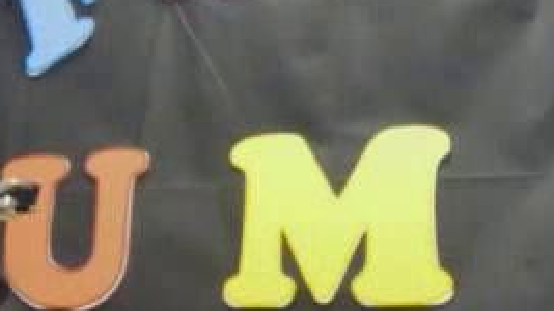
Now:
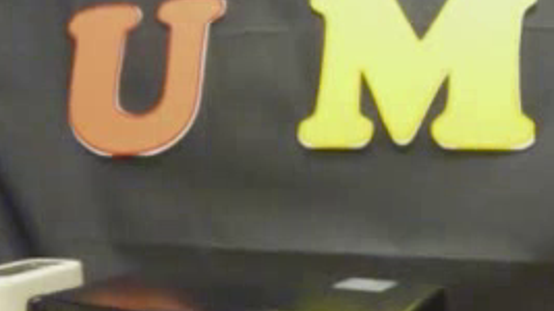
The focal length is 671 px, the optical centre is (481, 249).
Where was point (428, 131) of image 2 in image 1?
[348, 289]
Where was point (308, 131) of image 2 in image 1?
[232, 291]
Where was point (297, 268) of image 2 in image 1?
out of view
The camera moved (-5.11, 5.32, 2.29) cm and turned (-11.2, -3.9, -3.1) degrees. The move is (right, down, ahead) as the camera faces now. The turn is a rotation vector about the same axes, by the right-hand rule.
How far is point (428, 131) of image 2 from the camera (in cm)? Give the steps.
Match in image 1: (348, 289)
Lens distortion: too large to triangulate
Estimated depth ≈ 95.0 cm
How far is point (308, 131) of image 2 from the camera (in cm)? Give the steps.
Match in image 1: (232, 291)
Lens distortion: too large to triangulate
Estimated depth ≈ 96.6 cm
